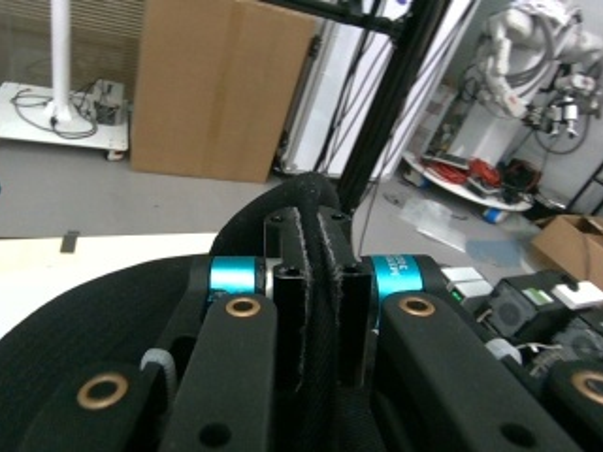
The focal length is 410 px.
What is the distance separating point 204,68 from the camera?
1.82m

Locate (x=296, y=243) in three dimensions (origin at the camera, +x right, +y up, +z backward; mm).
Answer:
(-1, -4, -93)

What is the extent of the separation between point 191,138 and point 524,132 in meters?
2.61

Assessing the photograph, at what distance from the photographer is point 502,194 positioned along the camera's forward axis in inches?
115.63

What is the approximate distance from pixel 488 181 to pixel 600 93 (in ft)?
2.90

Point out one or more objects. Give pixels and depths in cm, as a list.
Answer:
- teal collar [398, 266]: 8.5 cm
- cardboard box [227, 85]: 190.0 cm

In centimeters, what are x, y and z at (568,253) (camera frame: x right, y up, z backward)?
(145.3, -15.0, -238.7)

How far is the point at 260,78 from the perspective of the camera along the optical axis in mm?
1940

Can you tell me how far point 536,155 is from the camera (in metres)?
3.31

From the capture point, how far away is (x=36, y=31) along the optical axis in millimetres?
2096

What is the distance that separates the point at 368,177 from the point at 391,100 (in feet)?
0.96

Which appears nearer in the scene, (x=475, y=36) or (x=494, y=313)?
(x=494, y=313)

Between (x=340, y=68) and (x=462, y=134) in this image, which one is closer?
(x=340, y=68)

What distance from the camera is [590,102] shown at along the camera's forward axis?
2.81m

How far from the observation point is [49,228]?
4.917 feet

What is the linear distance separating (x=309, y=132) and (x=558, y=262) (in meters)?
1.56

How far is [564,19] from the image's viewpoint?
2.67 meters

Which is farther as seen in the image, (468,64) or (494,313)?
(468,64)
